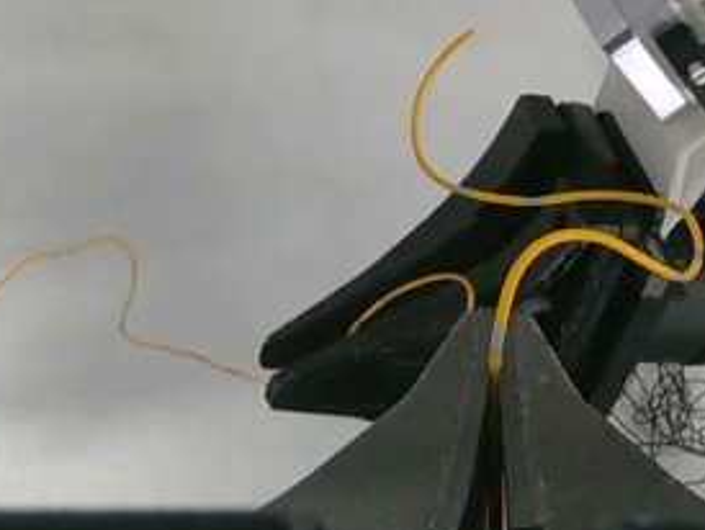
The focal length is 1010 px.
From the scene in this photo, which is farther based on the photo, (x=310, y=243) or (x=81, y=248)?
(x=310, y=243)

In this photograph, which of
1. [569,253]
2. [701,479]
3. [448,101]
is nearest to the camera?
[569,253]

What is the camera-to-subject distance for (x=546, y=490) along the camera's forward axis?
81mm

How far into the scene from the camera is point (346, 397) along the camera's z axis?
32.3 cm

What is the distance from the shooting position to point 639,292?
10.82 inches

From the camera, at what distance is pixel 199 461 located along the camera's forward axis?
1.617ft

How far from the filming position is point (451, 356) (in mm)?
122

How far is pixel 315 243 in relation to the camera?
21.32 inches

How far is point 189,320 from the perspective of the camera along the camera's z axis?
498mm

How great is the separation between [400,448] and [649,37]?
17.9 centimetres

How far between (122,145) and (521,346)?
0.393 m

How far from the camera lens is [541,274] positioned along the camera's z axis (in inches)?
11.09

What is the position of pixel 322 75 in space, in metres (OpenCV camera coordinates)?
(-0.019, -0.103, 0.556)

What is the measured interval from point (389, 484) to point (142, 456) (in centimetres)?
41.3

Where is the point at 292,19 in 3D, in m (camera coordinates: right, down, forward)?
(-0.035, -0.132, 0.549)

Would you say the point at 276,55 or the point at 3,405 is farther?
the point at 276,55

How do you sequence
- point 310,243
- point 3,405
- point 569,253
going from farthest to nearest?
1. point 310,243
2. point 3,405
3. point 569,253

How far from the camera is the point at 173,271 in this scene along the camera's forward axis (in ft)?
1.629

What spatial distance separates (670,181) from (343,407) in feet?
0.414

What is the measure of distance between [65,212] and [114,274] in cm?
3.5

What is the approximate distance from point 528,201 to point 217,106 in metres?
0.263

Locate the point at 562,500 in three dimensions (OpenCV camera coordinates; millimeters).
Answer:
(16, 18, 78)
